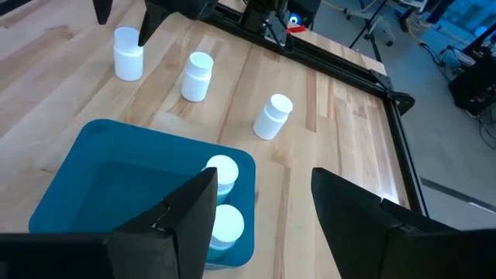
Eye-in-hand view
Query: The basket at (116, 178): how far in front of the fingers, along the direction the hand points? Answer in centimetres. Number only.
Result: 16.7
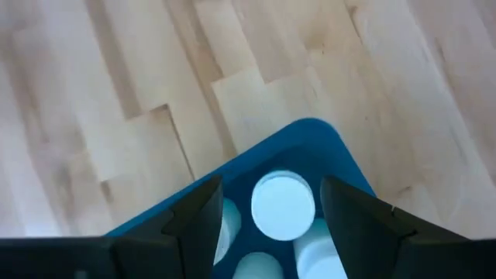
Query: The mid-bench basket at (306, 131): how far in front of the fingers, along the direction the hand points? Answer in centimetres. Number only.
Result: 10.6
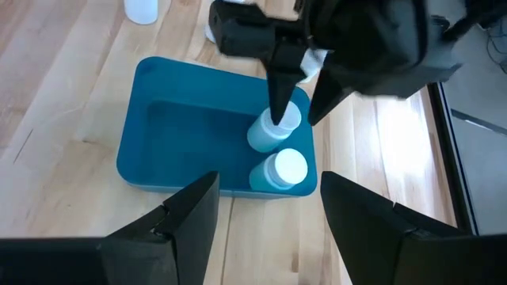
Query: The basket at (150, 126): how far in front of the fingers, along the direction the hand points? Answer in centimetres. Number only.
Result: 18.3
